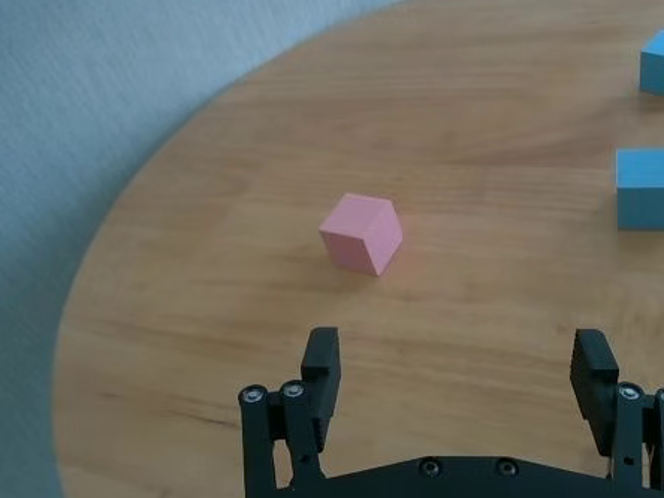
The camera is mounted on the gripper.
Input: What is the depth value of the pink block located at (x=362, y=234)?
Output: 0.304 m
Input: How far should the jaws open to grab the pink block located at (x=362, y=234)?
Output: 0.046 m
